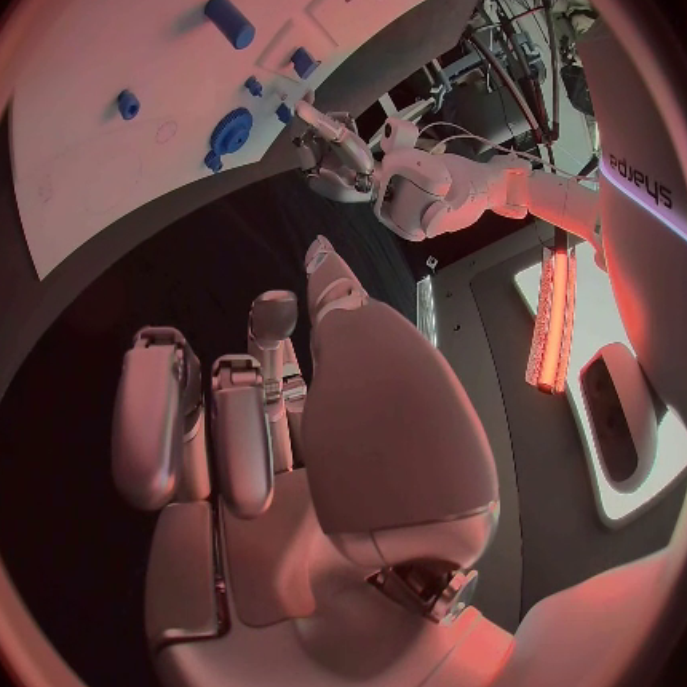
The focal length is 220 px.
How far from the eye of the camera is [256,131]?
257 mm

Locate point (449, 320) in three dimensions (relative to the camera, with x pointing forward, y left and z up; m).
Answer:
(2.089, -1.102, 0.189)

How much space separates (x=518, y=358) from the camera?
138.7 centimetres

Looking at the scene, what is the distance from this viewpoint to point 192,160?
18.9 cm

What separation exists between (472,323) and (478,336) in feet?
0.539

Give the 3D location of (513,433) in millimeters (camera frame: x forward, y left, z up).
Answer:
(1133, -1127, -473)

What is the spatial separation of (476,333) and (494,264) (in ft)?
3.007

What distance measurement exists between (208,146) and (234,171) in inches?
5.57

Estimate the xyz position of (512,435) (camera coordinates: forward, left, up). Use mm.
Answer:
(1135, -1116, -481)

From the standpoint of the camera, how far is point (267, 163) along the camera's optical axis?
411 mm

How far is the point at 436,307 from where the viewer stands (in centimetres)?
233.2

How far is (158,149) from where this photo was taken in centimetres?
12.8

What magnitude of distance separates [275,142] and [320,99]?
0.371ft

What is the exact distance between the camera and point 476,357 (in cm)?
164.7

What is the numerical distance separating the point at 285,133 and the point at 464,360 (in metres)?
1.850

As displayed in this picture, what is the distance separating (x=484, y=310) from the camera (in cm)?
185.7

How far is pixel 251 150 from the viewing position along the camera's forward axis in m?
0.297
